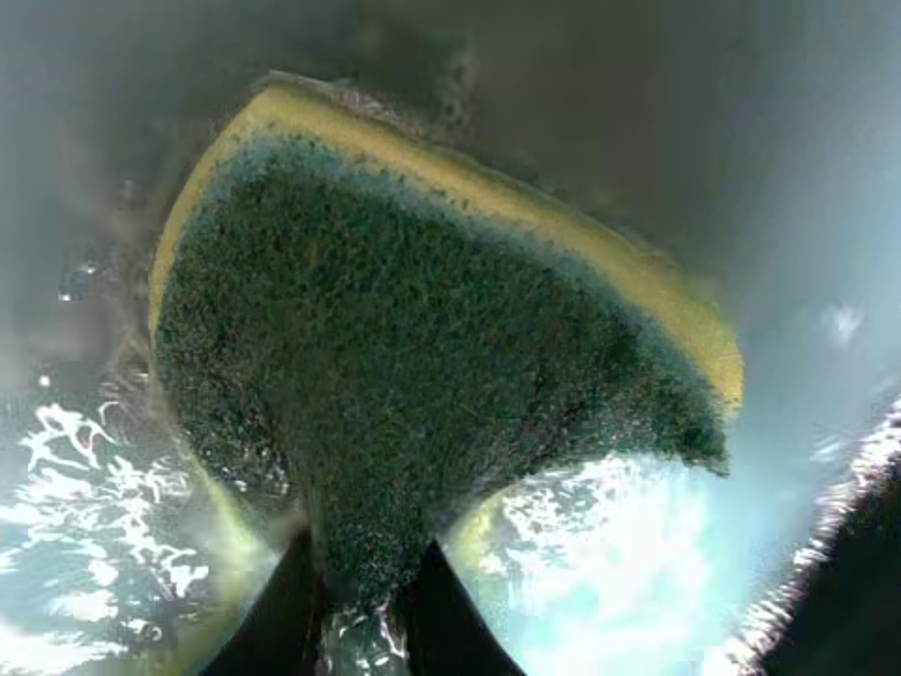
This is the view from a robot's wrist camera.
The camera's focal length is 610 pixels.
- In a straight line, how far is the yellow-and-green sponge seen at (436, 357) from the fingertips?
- 37 mm.
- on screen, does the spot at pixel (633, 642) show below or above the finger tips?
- Below.
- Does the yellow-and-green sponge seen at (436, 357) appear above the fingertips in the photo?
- Yes.
